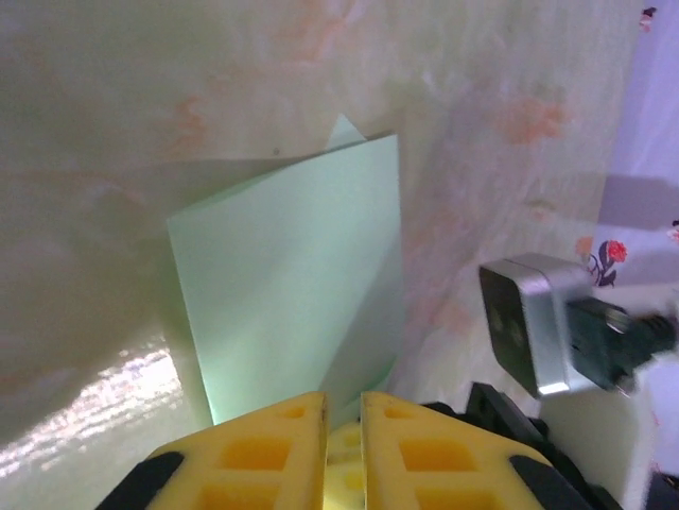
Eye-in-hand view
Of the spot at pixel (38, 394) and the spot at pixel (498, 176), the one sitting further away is the spot at pixel (498, 176).
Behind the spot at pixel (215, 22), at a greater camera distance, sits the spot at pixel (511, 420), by 0.06 m.
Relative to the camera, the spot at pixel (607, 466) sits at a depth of 0.13 m.
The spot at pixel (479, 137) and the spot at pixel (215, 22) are 0.16 m apart.
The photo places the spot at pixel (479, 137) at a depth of 0.21 m.
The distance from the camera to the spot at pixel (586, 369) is 0.12 m.
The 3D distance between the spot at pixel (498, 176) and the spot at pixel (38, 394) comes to 0.24 m.
